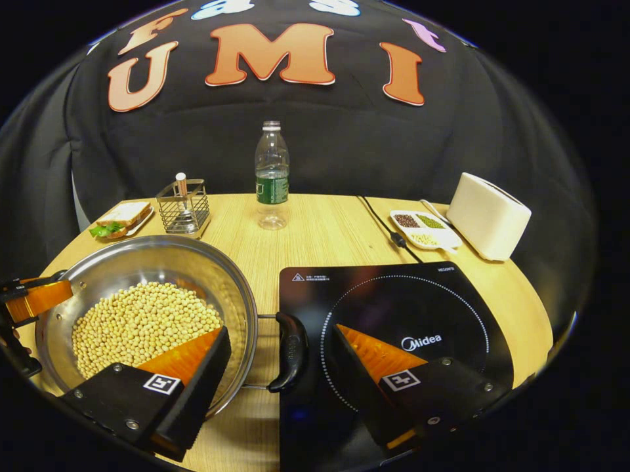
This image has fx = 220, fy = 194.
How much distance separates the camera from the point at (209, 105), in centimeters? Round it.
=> ~44 centimeters
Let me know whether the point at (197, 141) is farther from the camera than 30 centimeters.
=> yep
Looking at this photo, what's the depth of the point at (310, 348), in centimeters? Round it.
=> ~16 centimeters
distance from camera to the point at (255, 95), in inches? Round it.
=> ~18 inches
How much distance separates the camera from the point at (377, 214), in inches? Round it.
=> ~21 inches
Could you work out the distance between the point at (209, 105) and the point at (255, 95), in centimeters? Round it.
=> ~14 centimeters
